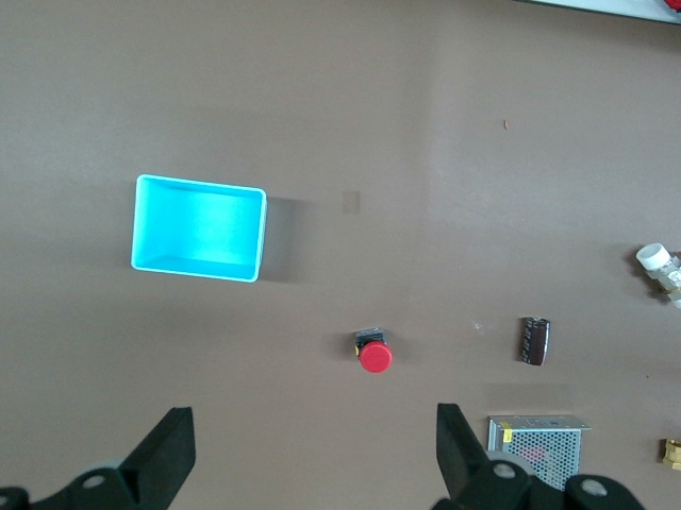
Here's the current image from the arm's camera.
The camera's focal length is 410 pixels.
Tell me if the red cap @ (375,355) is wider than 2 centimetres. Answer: Yep
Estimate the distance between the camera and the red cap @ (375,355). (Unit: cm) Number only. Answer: 49.7
